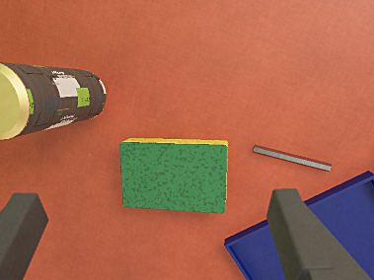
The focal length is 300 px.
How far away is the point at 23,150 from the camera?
35.8cm

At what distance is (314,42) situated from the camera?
0.287 meters

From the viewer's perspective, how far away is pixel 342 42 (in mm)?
284

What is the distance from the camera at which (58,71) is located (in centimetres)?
25.6
